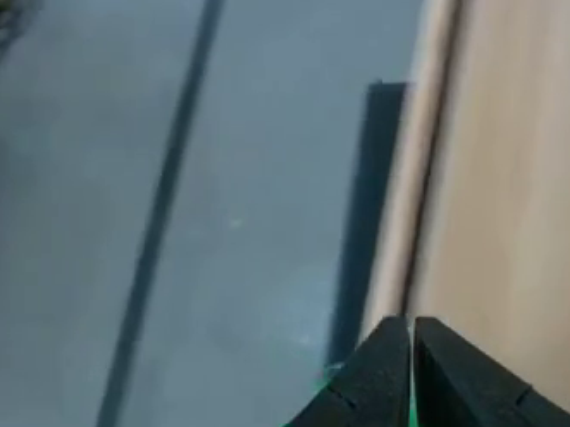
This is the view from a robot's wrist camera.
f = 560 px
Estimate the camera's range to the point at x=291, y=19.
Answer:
154.8 centimeters, roughly.
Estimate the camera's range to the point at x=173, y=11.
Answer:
183.6 centimeters, roughly.
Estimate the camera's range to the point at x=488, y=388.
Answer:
7.0 centimeters, roughly.
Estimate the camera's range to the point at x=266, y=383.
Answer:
126.4 centimeters, roughly.
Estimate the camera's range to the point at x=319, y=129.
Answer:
138.7 centimeters, roughly.
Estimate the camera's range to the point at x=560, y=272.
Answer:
23.2 centimeters, roughly.
